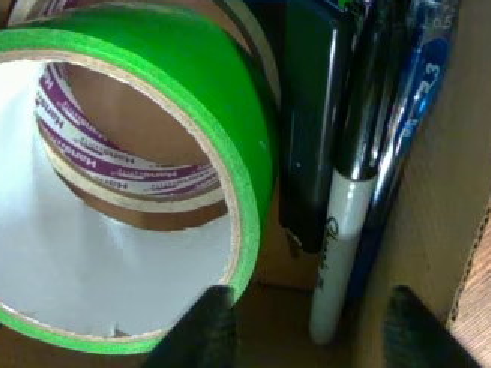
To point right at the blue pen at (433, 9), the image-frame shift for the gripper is up.
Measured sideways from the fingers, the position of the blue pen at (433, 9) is 3 cm to the right.
